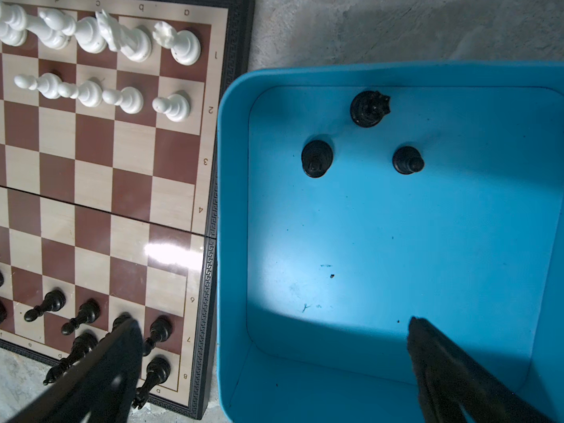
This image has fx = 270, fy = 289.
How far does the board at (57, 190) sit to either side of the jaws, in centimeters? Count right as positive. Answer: -15.8
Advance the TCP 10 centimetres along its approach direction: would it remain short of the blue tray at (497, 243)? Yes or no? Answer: No
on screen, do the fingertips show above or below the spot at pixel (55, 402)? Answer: Above
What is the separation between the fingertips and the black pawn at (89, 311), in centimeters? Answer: 18.3
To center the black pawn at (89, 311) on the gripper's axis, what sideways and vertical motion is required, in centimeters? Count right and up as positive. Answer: (-13.9, -8.8)
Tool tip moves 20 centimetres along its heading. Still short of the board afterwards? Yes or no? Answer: No
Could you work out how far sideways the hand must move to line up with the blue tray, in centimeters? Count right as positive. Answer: 13.5
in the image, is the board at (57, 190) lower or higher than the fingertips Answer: Higher
